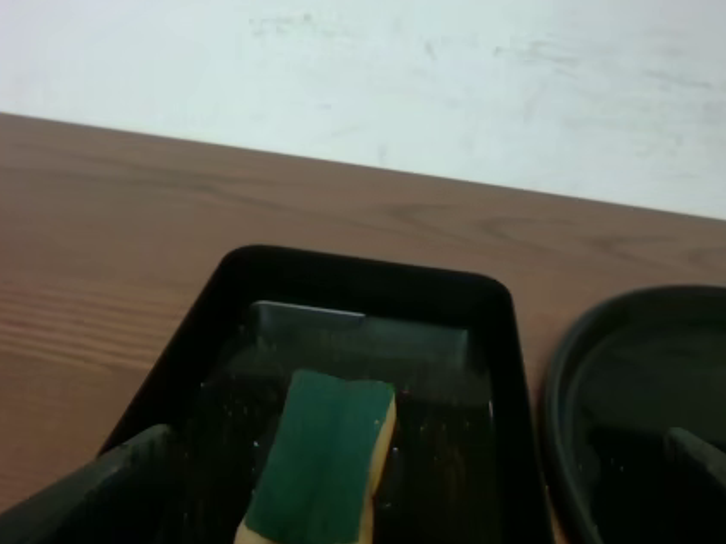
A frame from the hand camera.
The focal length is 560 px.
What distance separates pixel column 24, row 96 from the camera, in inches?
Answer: roughly 24.8 in
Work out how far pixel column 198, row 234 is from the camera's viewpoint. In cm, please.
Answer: roughly 47.0 cm
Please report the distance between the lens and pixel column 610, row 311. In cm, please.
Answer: roughly 38.6 cm
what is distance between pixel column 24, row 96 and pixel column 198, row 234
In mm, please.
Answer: roughly 322 mm
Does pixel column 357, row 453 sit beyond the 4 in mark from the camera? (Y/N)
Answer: Y
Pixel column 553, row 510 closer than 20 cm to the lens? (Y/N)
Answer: N
